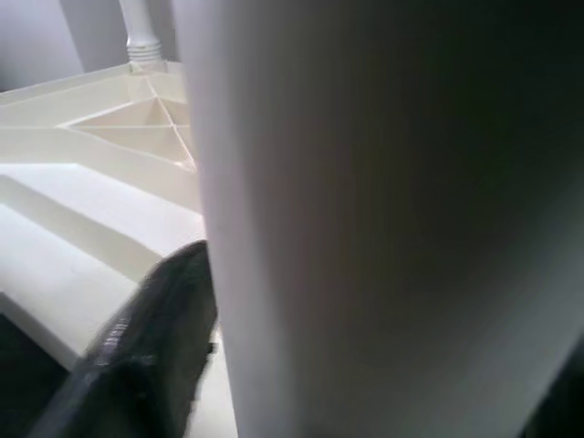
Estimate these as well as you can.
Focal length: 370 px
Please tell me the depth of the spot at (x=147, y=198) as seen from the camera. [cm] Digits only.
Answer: 25.3
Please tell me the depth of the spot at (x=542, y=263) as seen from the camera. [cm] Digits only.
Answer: 5.5
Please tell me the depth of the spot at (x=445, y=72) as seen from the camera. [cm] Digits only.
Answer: 4.5
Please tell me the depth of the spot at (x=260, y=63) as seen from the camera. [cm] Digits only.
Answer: 4.9
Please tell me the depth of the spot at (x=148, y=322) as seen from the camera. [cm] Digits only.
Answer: 6.2
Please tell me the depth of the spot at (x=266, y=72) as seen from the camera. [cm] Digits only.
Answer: 5.0
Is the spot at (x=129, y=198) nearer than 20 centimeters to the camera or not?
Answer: No.
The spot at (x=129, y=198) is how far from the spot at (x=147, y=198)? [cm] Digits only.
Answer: 1.4
